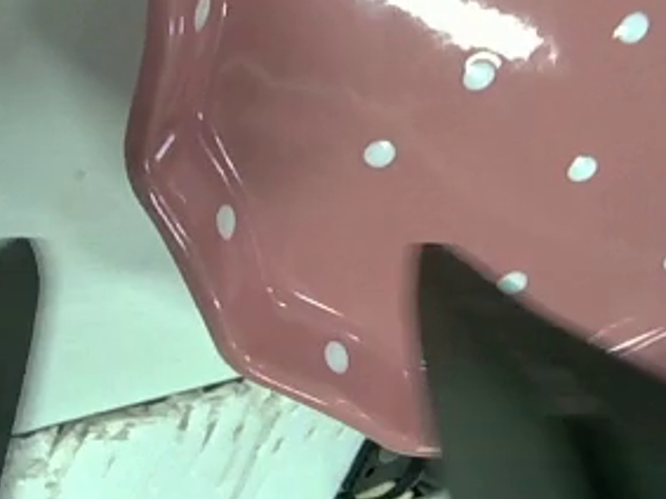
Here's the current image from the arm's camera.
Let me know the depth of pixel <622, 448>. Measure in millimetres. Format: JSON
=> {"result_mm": 70}
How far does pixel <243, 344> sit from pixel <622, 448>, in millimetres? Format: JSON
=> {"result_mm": 117}
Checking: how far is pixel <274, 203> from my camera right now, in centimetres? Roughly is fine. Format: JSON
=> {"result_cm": 18}
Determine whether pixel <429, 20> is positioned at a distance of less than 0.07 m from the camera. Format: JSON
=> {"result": false}
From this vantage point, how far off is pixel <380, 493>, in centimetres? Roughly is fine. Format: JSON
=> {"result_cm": 45}
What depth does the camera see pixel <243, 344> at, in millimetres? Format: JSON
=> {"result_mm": 181}
